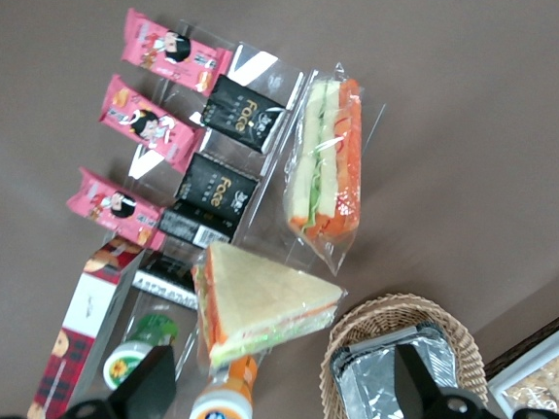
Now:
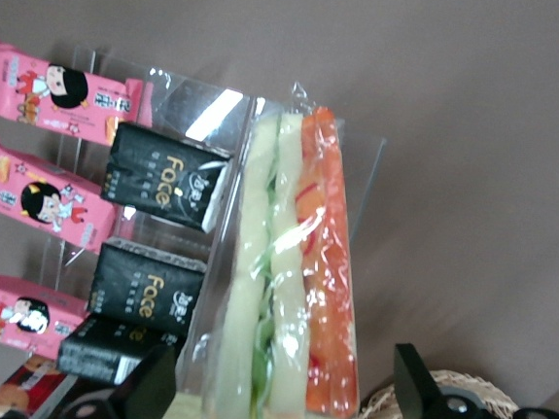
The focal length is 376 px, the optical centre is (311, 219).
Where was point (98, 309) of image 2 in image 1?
[184, 196]
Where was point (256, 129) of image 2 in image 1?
[313, 86]
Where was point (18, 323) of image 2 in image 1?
[113, 209]
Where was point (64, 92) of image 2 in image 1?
[175, 50]
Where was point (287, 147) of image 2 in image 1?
[331, 97]
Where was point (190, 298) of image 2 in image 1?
[245, 197]
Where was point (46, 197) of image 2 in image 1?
[148, 122]
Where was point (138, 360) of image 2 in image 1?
[210, 229]
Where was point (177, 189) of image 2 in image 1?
[250, 121]
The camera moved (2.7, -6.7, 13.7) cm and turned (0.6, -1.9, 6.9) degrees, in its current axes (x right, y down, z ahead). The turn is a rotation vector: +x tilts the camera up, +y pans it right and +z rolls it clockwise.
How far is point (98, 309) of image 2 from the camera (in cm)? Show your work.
Match in image 1: (184, 196)
Lens distortion: small
Corrected for the turn = (184, 196) rotated by (-0.6, 1.9, -6.9) degrees = (196, 215)
Parallax in x = 196 − 98 = 98 px
Pixels from centre = 196 − 311 = -115 px
Depth = (focal length × move right − pixels from centre × move ahead) / parallax = (376 × 2.7 − (-115) × 13.7) / 98 = (1015.2 − (-1575.5)) / 98 = 2590.7 / 98 = 26.4 cm
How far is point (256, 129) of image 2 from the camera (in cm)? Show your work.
Match in image 1: (313, 86)
Lens distortion: small
Corrected for the turn = (313, 86) rotated by (-0.6, 1.9, -6.9) degrees = (310, 90)
Parallax in x = 310 − 256 = 54 px
Pixels from centre = 310 − 311 = -1 px
Depth = (focal length × move right − pixels from centre × move ahead) / parallax = (376 × 2.7 − (-1) × 13.7) / 54 = (1015.2 − (-13.7)) / 54 = 1028.9 / 54 = 19.1 cm
